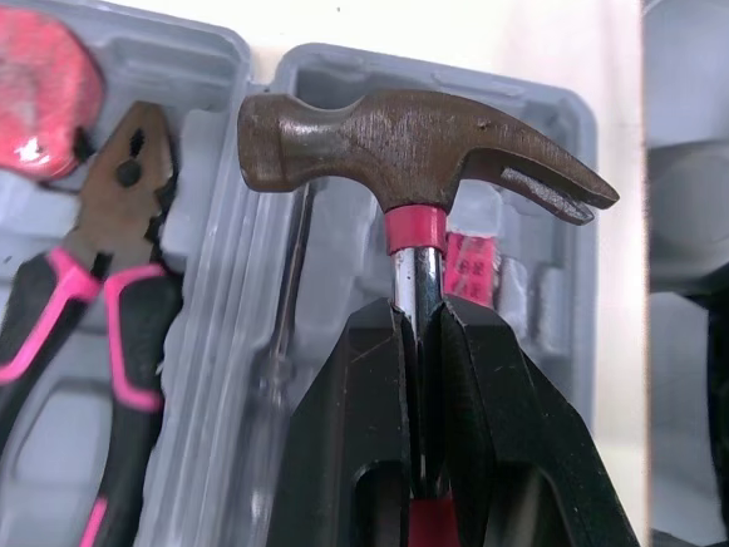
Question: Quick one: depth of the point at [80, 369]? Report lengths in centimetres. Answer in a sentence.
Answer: The point at [80, 369] sits about 15.2 centimeters away.

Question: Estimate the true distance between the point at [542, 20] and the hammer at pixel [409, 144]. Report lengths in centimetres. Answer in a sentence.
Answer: I get 16.1 centimeters.

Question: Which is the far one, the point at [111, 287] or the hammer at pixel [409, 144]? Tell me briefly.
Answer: Probably the point at [111, 287].

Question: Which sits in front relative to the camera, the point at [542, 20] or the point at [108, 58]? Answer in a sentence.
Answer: The point at [108, 58] is nearer the lens.

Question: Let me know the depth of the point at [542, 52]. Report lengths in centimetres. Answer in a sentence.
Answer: The depth is 21.0 centimeters.

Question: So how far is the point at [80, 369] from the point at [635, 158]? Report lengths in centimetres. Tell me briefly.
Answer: About 22.2 centimeters apart.

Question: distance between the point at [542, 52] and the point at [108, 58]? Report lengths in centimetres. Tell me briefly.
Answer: Close to 17.1 centimeters.

